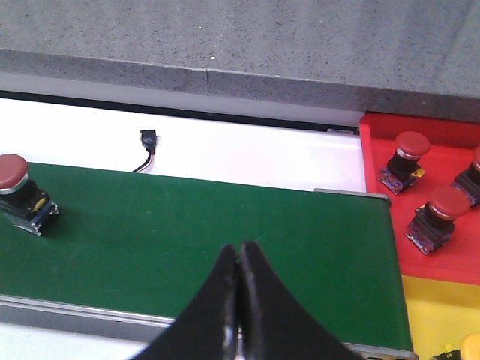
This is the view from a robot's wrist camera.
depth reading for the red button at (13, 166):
320 mm
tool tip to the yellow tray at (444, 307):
344 mm
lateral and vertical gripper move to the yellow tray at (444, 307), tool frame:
Right 203 mm and down 188 mm
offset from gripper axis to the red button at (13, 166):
Left 197 mm and down 38 mm
